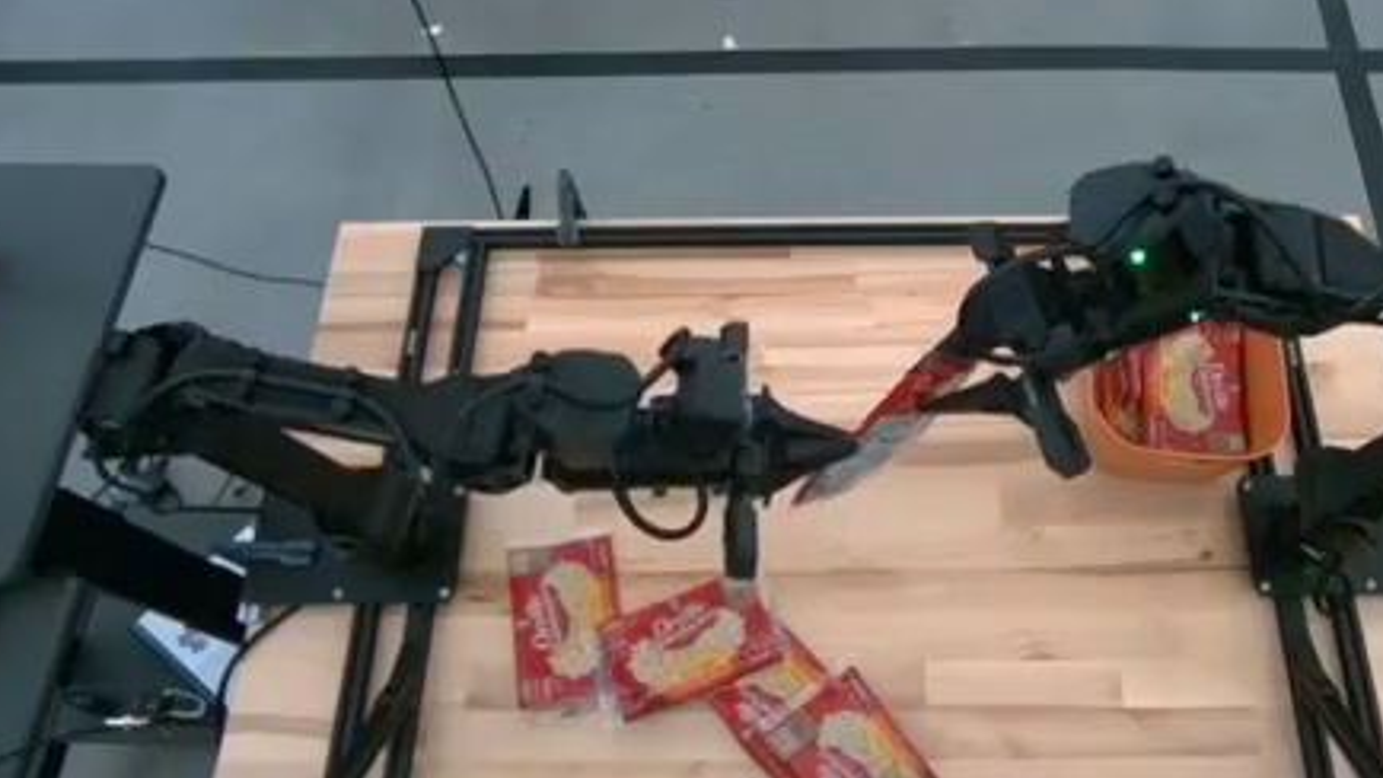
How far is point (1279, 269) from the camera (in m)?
0.600
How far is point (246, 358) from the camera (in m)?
0.657
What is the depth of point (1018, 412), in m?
0.668
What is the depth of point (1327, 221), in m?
0.620
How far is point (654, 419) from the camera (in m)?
0.684
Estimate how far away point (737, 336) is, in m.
0.724
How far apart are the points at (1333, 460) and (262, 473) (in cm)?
89.5
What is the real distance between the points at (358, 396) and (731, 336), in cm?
24.9
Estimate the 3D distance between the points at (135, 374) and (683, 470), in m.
0.376
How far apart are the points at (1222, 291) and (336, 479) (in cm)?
71.7
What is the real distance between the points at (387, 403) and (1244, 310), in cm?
54.5
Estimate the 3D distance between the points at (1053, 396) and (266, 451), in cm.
60.1
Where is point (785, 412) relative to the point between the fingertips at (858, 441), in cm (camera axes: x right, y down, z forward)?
-5.1, -2.1, -0.9
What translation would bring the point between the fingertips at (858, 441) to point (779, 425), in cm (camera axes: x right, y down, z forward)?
-5.6, -1.2, -1.4
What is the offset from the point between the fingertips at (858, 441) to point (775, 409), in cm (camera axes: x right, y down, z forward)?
-5.8, -2.3, -1.5
